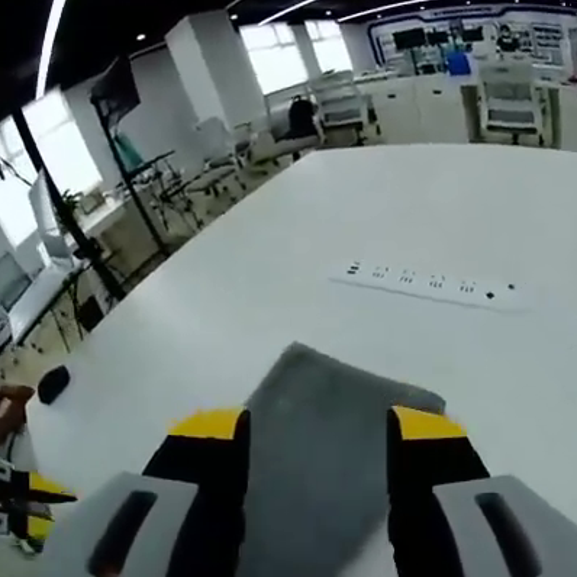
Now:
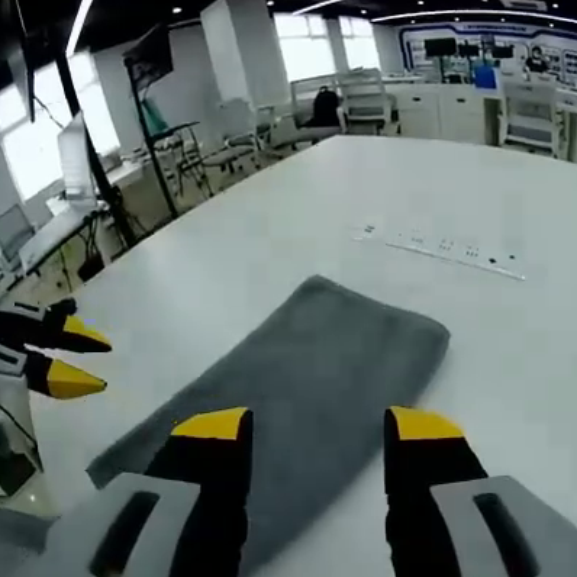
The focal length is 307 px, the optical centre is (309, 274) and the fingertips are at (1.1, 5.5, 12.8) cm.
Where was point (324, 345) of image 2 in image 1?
[313, 425]
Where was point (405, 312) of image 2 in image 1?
[396, 383]
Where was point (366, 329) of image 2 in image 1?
[355, 405]
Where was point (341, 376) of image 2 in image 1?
[335, 456]
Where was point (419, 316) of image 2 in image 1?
[413, 388]
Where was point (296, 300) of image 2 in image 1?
[278, 377]
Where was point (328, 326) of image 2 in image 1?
[315, 405]
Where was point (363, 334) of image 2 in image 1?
[352, 410]
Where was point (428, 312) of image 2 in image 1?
[422, 380]
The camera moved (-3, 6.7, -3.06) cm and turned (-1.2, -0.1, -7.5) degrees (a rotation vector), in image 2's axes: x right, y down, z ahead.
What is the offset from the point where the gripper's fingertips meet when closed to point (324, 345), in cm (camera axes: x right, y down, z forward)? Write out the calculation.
Same point in image 1: (313, 425)
Lens distortion: too large to triangulate
Estimated depth ~ 31.2 cm
Right of the camera ~ 1.5 cm
Down from the camera ~ 7.4 cm
Offset = (right, down, depth) - fingertips = (1.5, 7.4, 31.2) - (1.1, 5.5, 12.8) = (0.4, 1.9, 18.4) cm
Between the fingers? no
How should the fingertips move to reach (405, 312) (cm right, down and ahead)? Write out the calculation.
Same point in image 1: (396, 383)
Lens distortion: too large to triangulate
Estimated depth ~ 30.6 cm
Right of the camera ~ 9.9 cm
Down from the camera ~ 4.0 cm
Offset = (right, down, depth) - fingertips = (9.9, 4.0, 30.6) - (1.1, 5.5, 12.8) = (8.8, -1.5, 17.8) cm
Between the fingers? no
